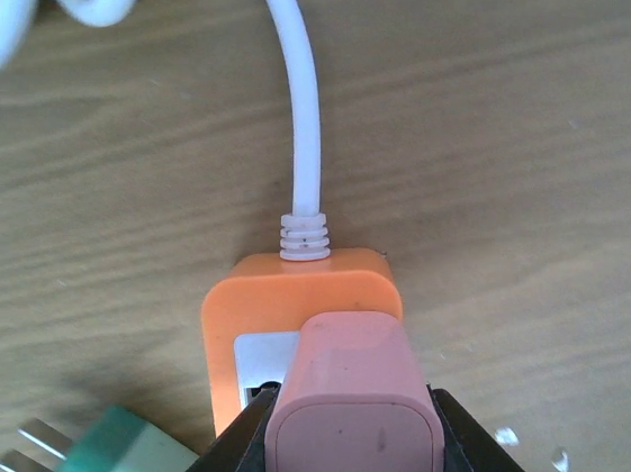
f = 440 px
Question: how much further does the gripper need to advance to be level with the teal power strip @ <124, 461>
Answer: 0.013 metres

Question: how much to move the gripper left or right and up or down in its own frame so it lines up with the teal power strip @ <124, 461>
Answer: 0.064 metres to the left / 0.031 metres down

